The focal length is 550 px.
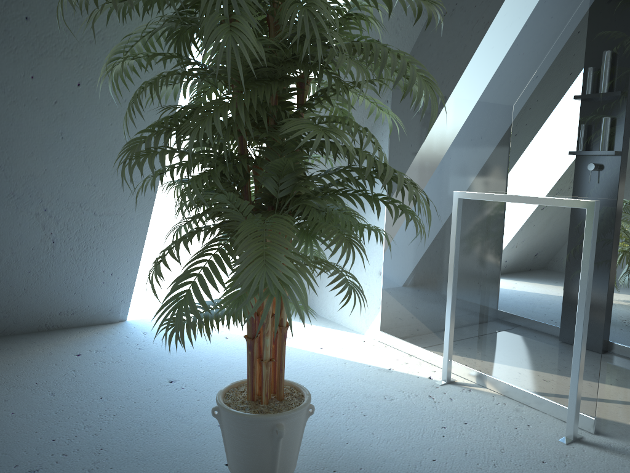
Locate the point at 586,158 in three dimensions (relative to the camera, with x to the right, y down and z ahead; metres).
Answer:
(0.99, -0.28, 2.00)

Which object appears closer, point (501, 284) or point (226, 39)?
point (226, 39)

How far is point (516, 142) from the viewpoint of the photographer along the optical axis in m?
2.24

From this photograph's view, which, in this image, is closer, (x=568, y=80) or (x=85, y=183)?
(x=568, y=80)

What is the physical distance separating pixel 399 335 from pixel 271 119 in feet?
5.61

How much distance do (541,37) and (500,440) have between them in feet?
5.01

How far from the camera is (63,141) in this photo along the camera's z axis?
7.42 feet

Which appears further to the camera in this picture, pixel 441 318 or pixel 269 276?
pixel 441 318

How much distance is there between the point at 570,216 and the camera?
2.06 meters

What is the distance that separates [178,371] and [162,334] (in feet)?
1.92

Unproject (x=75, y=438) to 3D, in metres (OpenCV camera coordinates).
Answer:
(-0.82, 0.69, 1.86)

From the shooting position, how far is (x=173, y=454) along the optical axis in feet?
5.84

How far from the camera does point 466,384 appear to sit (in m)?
2.45

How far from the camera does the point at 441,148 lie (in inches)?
102

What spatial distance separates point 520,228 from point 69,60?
6.16 feet

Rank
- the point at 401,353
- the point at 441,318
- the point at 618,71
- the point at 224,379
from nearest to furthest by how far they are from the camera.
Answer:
1. the point at 618,71
2. the point at 224,379
3. the point at 441,318
4. the point at 401,353

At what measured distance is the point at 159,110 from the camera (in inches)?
92.6

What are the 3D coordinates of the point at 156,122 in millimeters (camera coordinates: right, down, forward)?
(-408, -292, 1404)

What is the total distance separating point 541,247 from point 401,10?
1253mm

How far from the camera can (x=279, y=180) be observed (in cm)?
146

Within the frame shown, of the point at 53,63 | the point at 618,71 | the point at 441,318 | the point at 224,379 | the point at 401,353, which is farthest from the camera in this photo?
the point at 401,353

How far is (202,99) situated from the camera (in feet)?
5.67

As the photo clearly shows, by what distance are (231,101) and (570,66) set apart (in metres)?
1.38
